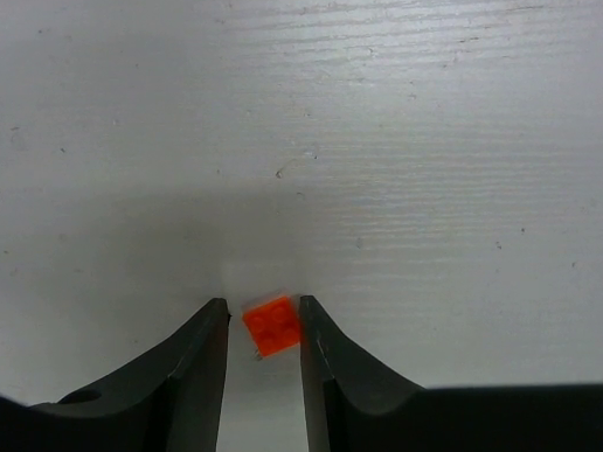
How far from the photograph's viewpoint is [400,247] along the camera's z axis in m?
0.150

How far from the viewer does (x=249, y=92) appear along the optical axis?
139 millimetres

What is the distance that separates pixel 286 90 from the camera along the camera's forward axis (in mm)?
139

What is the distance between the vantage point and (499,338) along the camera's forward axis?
6.20 inches

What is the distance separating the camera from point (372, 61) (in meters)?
0.139

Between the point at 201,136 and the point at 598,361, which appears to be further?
the point at 598,361

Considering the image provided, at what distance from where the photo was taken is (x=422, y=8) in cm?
13.6

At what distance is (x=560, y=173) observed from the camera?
0.147 m

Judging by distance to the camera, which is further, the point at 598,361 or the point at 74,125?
the point at 598,361

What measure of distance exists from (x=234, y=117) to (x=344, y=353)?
0.080 m

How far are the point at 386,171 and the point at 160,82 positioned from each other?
73 millimetres

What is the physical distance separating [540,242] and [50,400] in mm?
175

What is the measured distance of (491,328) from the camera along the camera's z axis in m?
0.157

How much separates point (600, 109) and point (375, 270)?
8.3 cm

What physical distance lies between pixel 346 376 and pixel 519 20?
0.382 feet

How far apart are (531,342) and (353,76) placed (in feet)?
0.349

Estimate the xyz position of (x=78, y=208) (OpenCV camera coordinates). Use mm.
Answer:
(-71, -6, 143)

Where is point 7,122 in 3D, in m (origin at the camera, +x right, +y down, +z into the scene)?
(-0.090, -0.032, 0.137)

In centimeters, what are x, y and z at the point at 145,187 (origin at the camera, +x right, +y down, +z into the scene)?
(-4.9, -1.2, 14.3)

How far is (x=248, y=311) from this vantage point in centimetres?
15.2
